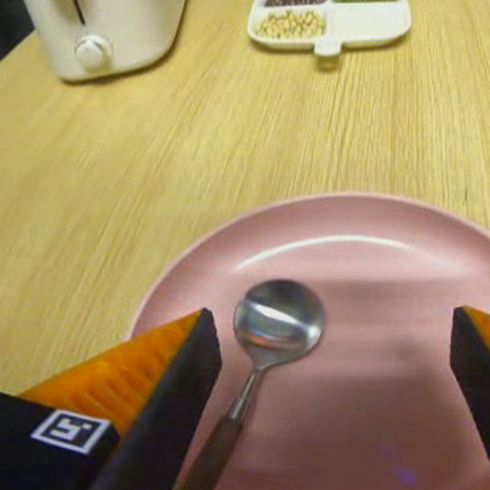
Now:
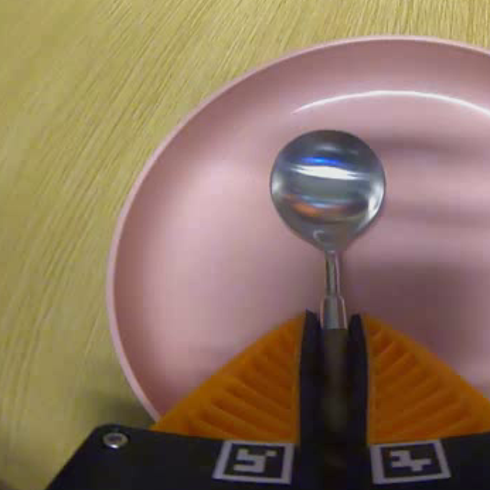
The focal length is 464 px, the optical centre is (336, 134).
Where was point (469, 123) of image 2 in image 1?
[393, 258]
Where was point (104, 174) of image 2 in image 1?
[98, 313]
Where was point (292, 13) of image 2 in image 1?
[240, 165]
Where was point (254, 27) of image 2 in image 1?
[208, 179]
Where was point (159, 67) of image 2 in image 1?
[131, 217]
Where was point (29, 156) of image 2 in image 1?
[27, 295]
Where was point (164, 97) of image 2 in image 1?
[140, 245]
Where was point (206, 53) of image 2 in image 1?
[170, 204]
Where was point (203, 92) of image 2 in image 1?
[172, 242]
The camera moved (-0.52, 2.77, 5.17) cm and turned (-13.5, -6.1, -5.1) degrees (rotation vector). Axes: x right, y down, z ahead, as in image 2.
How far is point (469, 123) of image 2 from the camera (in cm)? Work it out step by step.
In image 1: (393, 258)
Lens distortion: too large to triangulate
Depth by eye ≈ 19.7 cm
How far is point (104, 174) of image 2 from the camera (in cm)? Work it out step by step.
In image 1: (98, 313)
Lens distortion: too large to triangulate
Depth by eye ≈ 21.2 cm
